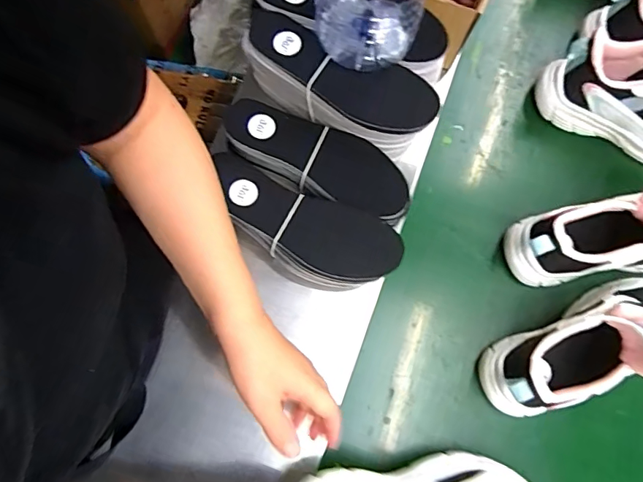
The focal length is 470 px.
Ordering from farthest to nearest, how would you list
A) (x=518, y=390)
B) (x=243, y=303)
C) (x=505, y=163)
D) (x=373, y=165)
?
(x=505, y=163) → (x=373, y=165) → (x=518, y=390) → (x=243, y=303)

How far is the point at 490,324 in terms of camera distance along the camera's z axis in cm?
53.6

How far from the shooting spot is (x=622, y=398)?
513mm

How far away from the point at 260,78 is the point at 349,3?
12.7 cm

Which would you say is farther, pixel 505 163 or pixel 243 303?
pixel 505 163

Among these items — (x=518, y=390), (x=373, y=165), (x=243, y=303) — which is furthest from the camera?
(x=373, y=165)

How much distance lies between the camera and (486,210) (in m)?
0.576

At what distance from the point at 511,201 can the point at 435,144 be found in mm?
116

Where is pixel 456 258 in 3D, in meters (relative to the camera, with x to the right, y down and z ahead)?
(0.159, 0.020, 0.560)

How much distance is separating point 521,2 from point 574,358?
469mm

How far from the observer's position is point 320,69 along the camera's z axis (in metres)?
0.486

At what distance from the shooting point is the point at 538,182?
59.2cm

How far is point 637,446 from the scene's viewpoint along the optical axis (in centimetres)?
50.8

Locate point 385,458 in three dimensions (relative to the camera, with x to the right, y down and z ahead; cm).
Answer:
(6.7, 22.7, 49.6)

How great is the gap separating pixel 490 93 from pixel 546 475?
450 millimetres

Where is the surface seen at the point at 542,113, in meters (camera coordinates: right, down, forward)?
(0.277, -0.160, 0.596)

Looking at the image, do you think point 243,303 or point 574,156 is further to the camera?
point 574,156

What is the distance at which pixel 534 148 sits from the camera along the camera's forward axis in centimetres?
60.2

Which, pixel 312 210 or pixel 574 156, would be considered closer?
pixel 312 210

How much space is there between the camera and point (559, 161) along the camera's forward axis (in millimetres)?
601

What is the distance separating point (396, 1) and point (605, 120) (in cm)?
28.6

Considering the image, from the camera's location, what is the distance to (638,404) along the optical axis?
514mm

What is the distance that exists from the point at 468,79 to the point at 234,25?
2.964 feet
